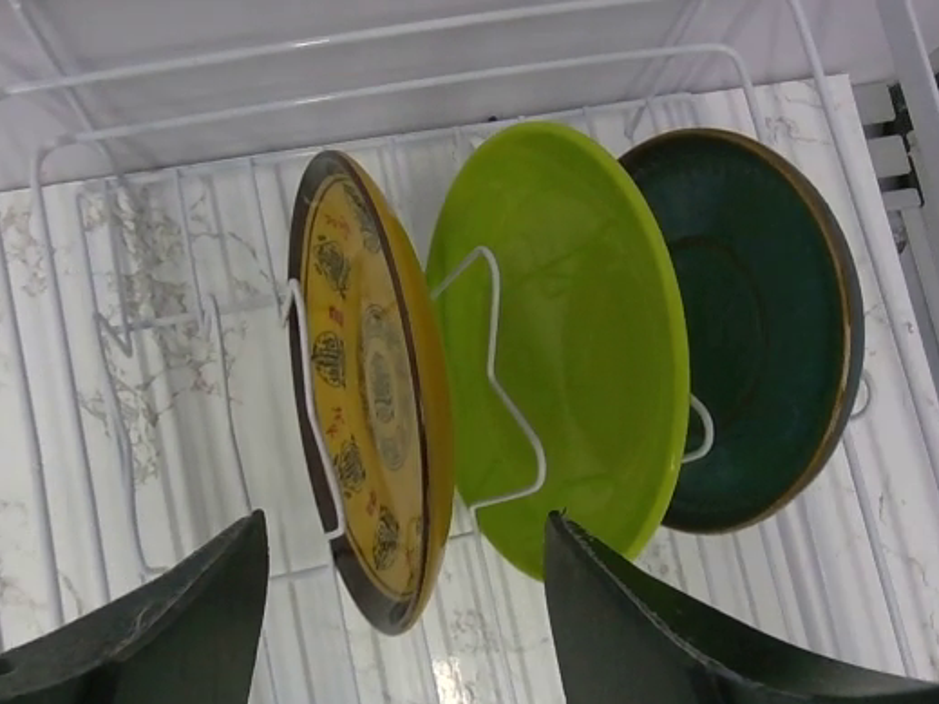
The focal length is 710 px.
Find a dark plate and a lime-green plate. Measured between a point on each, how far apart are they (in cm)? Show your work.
Dark plate: at (764, 263), depth ≈ 21.3 cm
Lime-green plate: at (590, 348), depth ≈ 20.5 cm
Offset in the image plane ≈ 6.1 cm
Depth offset = 21.3 − 20.5 = 0.8 cm
Total distance = √(offset in the image plane² + depth offset²) = √(6.1² + 0.8²) = 6.2 cm
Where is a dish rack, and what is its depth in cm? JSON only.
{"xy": [109, 297], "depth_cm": 30.5}
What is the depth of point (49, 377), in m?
0.299
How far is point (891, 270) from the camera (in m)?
0.340
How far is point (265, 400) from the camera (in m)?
0.305
